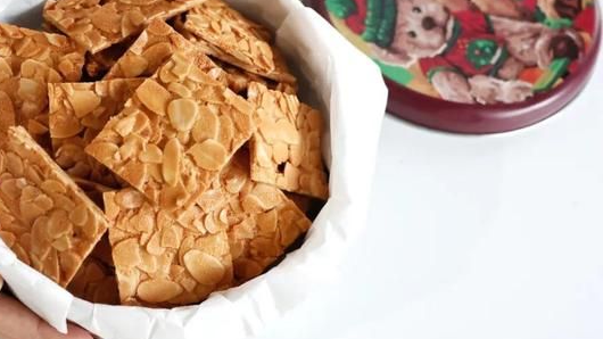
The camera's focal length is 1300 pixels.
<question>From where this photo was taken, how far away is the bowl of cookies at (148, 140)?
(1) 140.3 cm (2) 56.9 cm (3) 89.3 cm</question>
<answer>2</answer>
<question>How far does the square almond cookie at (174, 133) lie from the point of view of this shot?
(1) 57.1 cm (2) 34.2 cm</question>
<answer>1</answer>
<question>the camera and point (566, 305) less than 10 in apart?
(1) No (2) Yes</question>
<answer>1</answer>
